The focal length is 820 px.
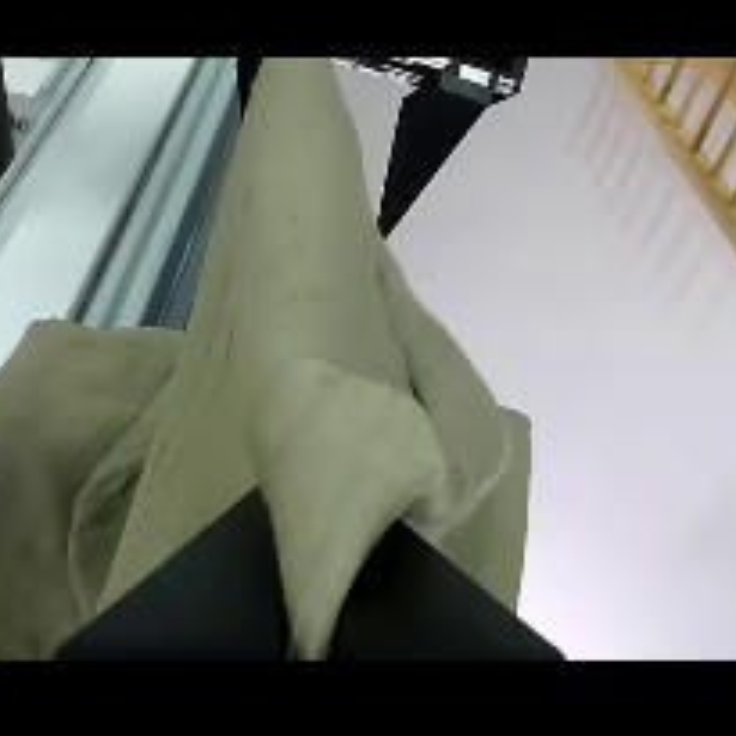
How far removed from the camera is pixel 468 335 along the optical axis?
54.1cm

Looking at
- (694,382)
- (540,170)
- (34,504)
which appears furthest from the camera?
(540,170)

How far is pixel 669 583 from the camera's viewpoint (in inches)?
16.99

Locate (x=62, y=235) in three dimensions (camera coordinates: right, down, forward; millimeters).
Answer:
(-210, -92, 556)

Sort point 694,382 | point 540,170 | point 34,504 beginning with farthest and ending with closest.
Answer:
point 540,170 → point 694,382 → point 34,504

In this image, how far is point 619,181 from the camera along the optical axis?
0.697 meters

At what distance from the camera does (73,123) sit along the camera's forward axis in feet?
2.112

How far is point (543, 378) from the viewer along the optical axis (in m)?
0.524

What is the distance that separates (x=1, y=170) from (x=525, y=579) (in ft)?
1.415

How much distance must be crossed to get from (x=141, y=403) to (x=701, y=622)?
0.314m

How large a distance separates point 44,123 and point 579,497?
467 mm

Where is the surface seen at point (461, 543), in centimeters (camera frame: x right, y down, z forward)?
(4.8, 9.0, 42.3)

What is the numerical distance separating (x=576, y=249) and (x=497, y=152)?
132 mm

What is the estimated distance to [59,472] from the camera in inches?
16.57

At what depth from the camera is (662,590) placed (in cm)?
42.8

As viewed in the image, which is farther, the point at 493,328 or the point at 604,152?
the point at 604,152

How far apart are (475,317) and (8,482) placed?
0.308 metres

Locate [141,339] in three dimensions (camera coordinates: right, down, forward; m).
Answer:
(-0.137, -0.018, 0.492)

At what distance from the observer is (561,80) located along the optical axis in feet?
2.665

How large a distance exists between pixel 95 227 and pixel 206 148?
134mm

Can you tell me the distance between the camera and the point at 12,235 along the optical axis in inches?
21.52

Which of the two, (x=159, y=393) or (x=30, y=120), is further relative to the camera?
(x=30, y=120)

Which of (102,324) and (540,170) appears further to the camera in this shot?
(540,170)
